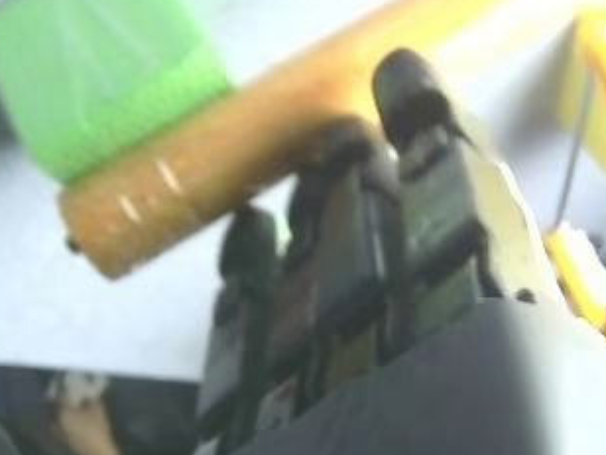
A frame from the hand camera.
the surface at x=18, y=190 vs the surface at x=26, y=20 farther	the surface at x=18, y=190
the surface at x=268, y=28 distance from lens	0.276 meters
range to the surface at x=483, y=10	0.185 meters
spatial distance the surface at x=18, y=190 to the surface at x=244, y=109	0.149 meters
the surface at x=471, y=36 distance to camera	0.186 meters
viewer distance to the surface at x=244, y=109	0.183 meters
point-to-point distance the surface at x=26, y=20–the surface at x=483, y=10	0.135 meters
